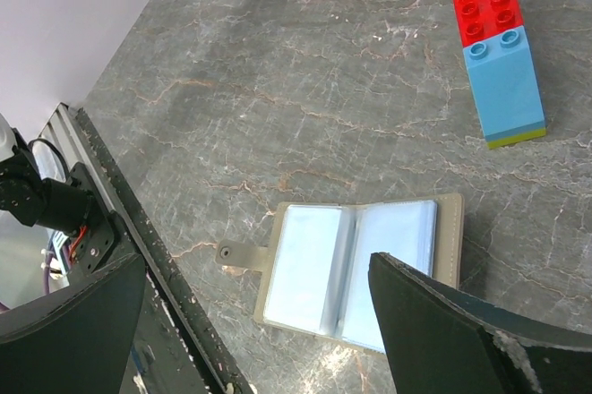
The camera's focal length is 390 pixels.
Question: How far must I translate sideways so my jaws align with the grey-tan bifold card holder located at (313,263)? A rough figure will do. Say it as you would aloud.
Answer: Forty-one millimetres right.

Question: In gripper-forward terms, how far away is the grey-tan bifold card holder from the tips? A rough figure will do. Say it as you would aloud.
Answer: Seventy-seven millimetres.

